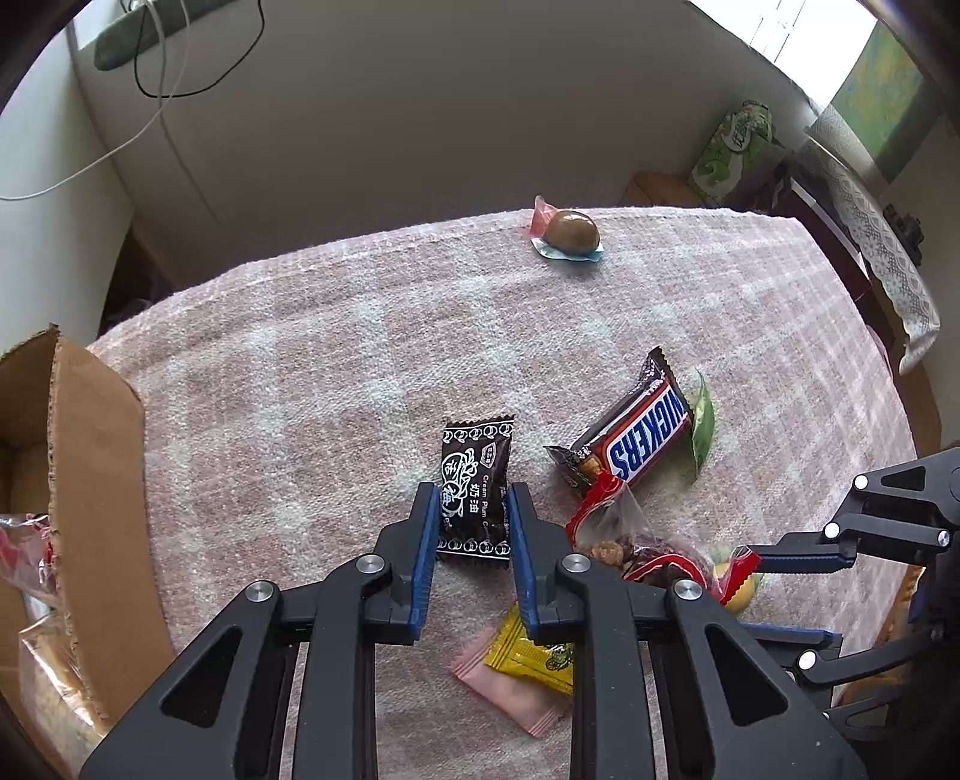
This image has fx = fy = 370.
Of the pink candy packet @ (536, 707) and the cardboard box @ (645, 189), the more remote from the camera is the cardboard box.
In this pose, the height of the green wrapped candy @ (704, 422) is 1.5cm.
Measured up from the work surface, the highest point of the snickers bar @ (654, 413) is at 2.0cm.
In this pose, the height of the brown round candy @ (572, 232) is 1.7cm.
